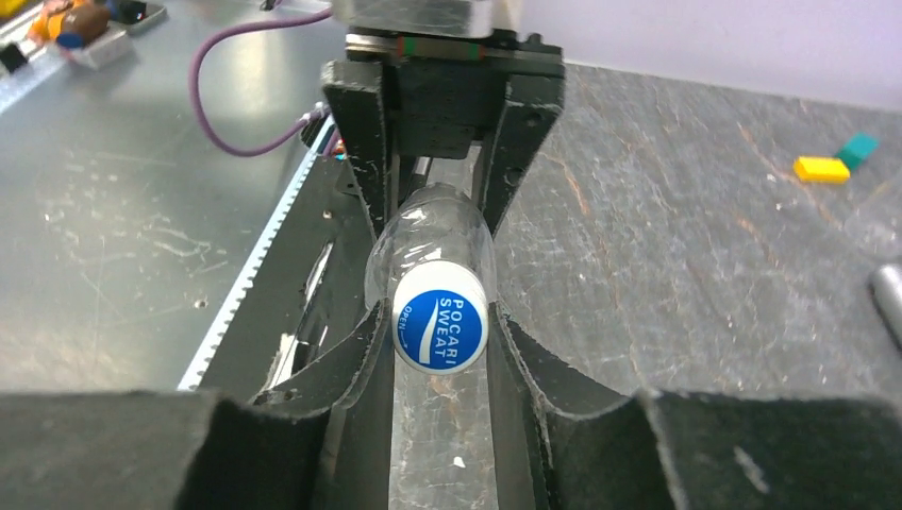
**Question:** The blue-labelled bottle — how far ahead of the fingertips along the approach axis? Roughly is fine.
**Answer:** 1 centimetre

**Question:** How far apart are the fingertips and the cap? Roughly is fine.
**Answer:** 1 centimetre

